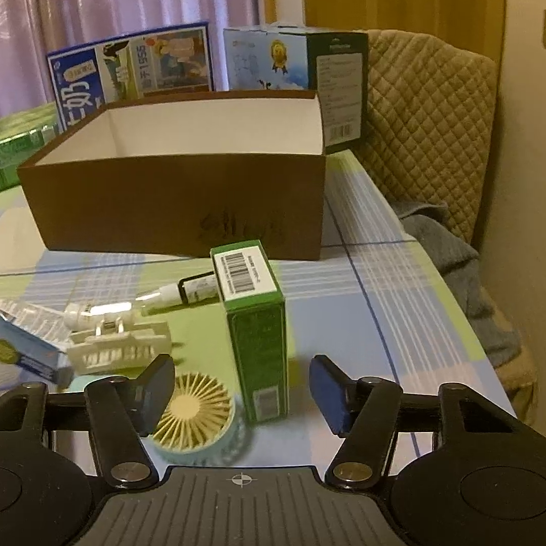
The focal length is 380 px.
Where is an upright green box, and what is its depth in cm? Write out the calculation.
Pixel: (258, 332)
Opposite edges: (230, 337), (286, 324)
Span in the image = √((286 - 230)² + (337 - 324)²) = 57 px
Physical span ≈ 3.0 cm
Distance = focal length · physical span / span in the image = 380 · 3.0 / 57 = 20.0 cm
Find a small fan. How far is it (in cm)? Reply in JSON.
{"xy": [198, 421], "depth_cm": 22.4}
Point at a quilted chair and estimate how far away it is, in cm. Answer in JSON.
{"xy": [434, 123], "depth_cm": 70.5}
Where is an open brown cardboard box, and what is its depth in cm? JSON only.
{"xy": [181, 204], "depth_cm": 37.4}
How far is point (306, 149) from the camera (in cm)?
56.1
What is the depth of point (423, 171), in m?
0.77
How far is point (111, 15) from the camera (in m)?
1.24
